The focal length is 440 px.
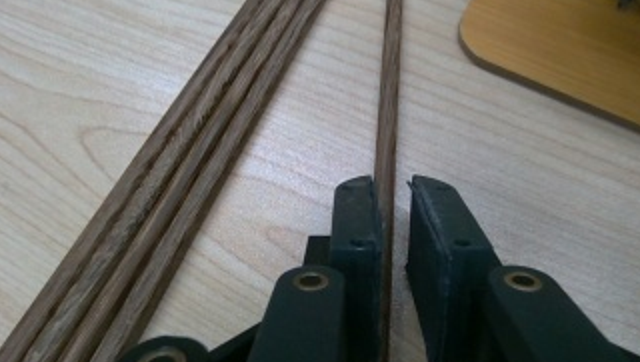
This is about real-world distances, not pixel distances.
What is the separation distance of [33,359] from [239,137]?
0.252 ft

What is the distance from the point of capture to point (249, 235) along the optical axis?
12.2cm

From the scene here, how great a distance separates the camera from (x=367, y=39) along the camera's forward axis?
138mm

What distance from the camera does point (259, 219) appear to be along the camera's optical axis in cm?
12.3

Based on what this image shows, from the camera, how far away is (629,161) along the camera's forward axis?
0.11 m

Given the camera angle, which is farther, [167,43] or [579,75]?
[167,43]

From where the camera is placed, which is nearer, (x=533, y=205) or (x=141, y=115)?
(x=533, y=205)

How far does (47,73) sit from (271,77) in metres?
0.08

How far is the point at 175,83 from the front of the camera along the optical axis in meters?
0.14

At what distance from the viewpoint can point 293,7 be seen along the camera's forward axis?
13.9cm

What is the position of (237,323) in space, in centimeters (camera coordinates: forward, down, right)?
(11.5, 3.7, -2.1)

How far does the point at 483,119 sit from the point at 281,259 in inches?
2.77

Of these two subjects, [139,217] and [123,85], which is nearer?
[139,217]

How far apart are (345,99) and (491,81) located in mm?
44

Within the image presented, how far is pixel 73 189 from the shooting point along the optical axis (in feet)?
0.44

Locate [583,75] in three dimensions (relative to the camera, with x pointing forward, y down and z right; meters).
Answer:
(0.121, -0.031, 0.077)

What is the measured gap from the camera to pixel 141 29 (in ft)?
0.49
